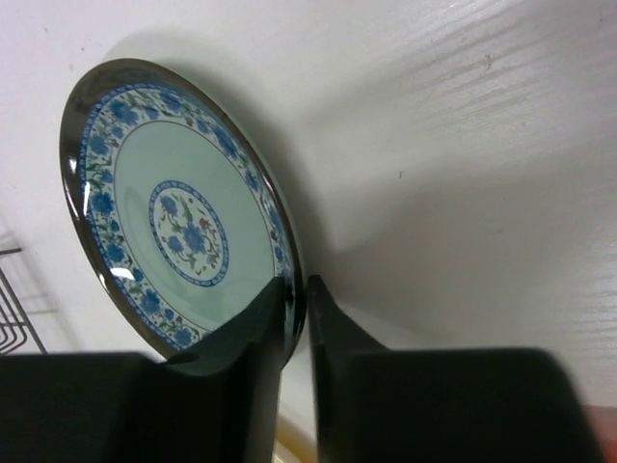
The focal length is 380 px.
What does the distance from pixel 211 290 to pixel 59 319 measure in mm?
242

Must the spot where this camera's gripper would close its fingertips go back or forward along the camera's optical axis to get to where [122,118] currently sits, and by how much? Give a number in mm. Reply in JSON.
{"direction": "forward", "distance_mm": 19}

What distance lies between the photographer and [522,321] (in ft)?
0.370

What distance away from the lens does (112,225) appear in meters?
0.209

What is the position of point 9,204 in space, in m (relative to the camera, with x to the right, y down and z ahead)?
(-0.242, -0.024, 0.302)

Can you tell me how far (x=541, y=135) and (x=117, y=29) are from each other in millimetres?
166

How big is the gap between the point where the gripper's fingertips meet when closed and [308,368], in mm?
50

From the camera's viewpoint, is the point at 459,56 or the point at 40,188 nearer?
the point at 459,56

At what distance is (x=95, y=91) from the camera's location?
0.526 feet

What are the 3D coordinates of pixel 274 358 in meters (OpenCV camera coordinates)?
(-0.011, 0.036, 0.111)

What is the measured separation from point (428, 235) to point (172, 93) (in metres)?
0.107

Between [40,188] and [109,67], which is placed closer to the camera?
[109,67]

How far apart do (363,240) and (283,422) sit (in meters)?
0.125

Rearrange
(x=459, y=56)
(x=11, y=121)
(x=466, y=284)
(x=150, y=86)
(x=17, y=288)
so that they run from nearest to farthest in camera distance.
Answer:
(x=459, y=56), (x=466, y=284), (x=150, y=86), (x=11, y=121), (x=17, y=288)

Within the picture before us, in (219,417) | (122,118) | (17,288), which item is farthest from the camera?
(17,288)

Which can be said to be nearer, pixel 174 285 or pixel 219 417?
pixel 219 417

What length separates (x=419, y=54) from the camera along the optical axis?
10.1 centimetres

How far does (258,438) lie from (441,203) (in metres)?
0.079

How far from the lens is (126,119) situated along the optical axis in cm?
16.8

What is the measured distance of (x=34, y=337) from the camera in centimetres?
39.6

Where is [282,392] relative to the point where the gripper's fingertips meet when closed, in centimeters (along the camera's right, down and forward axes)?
(-0.9, 6.1, 4.4)

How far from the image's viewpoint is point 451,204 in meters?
0.111

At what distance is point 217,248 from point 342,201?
0.070 m

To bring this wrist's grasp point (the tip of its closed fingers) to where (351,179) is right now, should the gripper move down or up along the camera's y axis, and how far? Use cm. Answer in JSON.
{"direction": "up", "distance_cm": 3.7}

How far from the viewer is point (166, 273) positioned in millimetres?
204

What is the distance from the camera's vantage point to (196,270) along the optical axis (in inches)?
7.43

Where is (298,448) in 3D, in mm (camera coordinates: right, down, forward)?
(-6, 115, 203)
